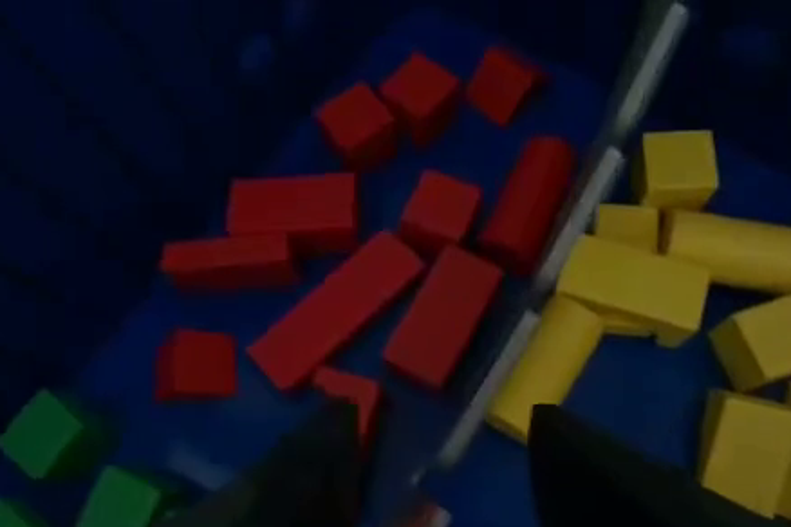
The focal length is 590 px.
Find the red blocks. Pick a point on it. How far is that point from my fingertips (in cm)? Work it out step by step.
Where the fingertips would meet: pixel (444, 426), depth ≈ 10.9 cm
Red blocks: pixel (345, 309), depth ≈ 27.3 cm
Ahead = object depth - fingertip depth = 27.3 - 10.9 = 16.4 cm
Right of the fingertips ≈ -3.0 cm
Down from the fingertips ≈ -2.6 cm
Distance = √(ahead² + right² + down²) = √(16.4² + (-3.0)² + (-2.6)²) = 16.9 cm
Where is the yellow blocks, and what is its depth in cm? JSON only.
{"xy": [782, 325], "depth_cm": 23.5}
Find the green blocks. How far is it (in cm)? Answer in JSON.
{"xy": [49, 434], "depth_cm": 26.2}
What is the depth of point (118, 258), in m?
0.280
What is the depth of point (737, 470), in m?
0.232
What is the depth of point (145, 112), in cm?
24.7
